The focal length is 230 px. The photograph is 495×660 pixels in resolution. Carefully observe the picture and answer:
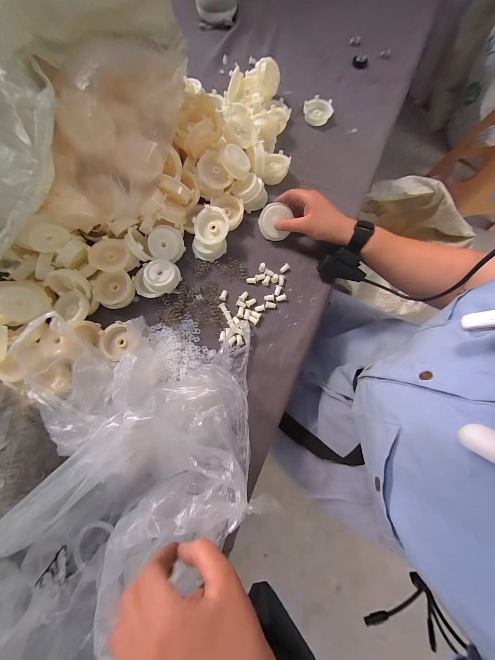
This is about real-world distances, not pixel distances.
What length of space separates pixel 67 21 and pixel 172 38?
14.6cm

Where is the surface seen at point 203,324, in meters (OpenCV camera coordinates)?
(-0.071, -0.010, 0.361)

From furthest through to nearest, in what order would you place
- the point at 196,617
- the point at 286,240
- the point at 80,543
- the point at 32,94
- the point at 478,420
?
the point at 286,240 > the point at 80,543 > the point at 32,94 > the point at 478,420 > the point at 196,617

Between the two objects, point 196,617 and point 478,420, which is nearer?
point 196,617

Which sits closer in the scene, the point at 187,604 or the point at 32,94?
the point at 187,604

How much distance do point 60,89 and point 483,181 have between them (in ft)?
5.104

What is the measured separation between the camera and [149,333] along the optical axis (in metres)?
0.353

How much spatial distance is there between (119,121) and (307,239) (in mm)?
311

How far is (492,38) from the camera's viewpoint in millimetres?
1067

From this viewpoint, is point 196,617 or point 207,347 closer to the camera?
point 196,617

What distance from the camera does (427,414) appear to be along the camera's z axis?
0.204 metres

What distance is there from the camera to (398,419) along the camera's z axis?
0.221 metres

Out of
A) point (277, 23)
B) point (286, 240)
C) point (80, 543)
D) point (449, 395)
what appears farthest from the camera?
point (277, 23)

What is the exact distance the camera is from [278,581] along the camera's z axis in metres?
0.826

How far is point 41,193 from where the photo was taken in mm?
249

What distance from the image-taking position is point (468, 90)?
45.56 inches

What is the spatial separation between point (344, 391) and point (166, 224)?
39.9 cm

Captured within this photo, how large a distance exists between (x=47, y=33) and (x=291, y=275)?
1.291 feet

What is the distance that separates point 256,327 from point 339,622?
1.067 meters

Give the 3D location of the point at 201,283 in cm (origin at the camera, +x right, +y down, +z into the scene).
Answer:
(-7.7, -7.9, 37.6)

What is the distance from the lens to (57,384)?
0.972 feet

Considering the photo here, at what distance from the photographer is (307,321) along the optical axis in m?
0.366

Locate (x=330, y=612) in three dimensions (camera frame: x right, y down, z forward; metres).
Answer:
(0.276, 0.939, 0.774)
